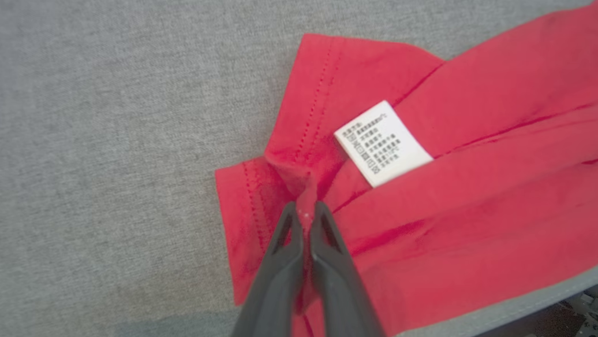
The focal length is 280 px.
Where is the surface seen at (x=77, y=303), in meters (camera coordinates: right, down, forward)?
(-0.097, 0.059, 0.125)

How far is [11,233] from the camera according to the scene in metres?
0.123

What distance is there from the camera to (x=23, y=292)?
12.2cm

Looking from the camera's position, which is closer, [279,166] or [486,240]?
[279,166]

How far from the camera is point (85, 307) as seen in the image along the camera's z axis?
0.410 feet

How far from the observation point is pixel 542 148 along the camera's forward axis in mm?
127

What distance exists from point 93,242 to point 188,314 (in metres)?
0.051

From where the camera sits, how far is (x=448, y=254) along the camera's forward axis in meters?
0.138

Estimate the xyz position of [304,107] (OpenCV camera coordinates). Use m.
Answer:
(0.002, -0.027, 0.126)

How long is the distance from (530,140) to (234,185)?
0.140 metres

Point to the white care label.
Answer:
(382, 143)

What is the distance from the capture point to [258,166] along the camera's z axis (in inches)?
4.96

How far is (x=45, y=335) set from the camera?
0.407ft

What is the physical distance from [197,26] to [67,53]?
5.9 cm

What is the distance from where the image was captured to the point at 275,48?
135 mm

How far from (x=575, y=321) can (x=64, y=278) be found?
565 mm
